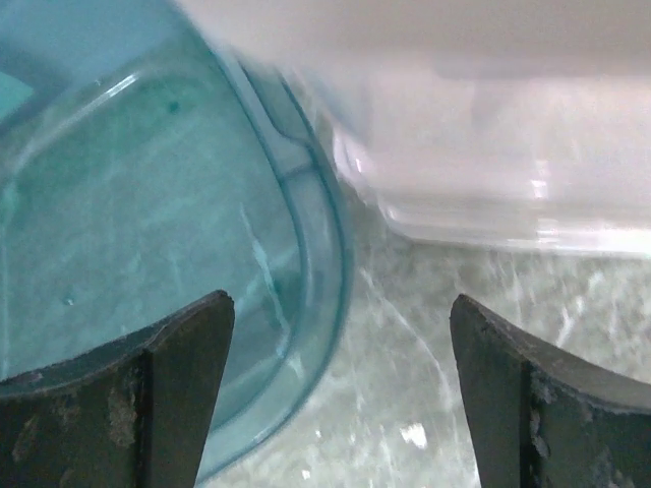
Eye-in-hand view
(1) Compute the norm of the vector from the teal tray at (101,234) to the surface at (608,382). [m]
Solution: 0.282
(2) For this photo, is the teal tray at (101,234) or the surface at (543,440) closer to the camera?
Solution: surface at (543,440)
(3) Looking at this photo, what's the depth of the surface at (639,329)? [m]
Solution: 0.198
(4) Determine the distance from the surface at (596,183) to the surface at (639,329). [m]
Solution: 0.074
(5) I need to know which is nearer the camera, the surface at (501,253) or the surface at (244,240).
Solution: surface at (501,253)
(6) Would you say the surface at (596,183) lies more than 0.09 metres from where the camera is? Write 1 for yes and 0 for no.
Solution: 1
